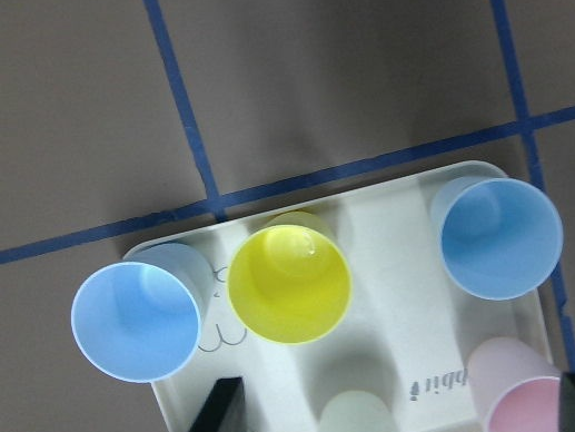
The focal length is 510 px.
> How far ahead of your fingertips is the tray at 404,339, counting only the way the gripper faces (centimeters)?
22.4 centimeters.
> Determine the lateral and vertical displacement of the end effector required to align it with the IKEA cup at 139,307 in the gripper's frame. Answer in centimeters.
Left by 16.1 centimeters; down by 3.4 centimeters.
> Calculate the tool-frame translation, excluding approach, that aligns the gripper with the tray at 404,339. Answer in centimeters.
Right by 2.2 centimeters; down by 7.1 centimeters.
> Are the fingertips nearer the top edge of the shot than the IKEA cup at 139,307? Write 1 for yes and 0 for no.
0.
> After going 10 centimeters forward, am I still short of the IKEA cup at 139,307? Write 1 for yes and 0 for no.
1
